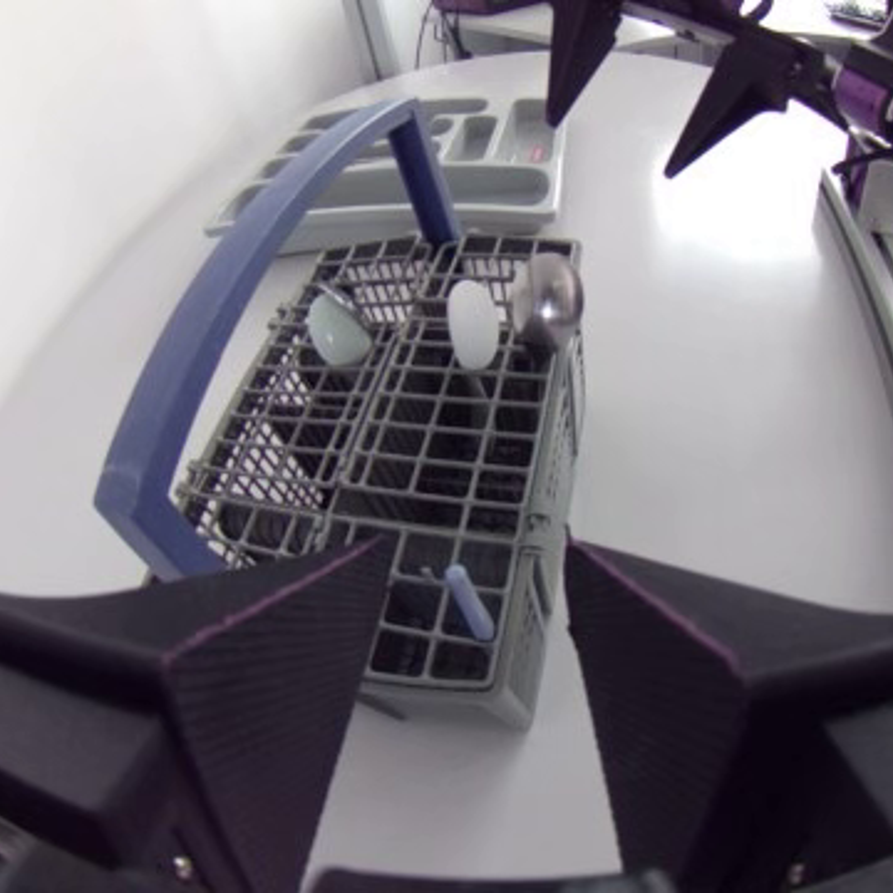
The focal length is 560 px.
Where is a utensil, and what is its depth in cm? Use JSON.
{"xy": [549, 288], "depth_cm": 20.2}
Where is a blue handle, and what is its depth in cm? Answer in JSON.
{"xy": [135, 507], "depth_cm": 10.4}
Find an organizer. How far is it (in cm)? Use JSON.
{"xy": [355, 450], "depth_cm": 20.8}
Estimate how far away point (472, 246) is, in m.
0.282
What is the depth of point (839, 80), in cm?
33.4
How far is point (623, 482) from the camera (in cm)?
31.9
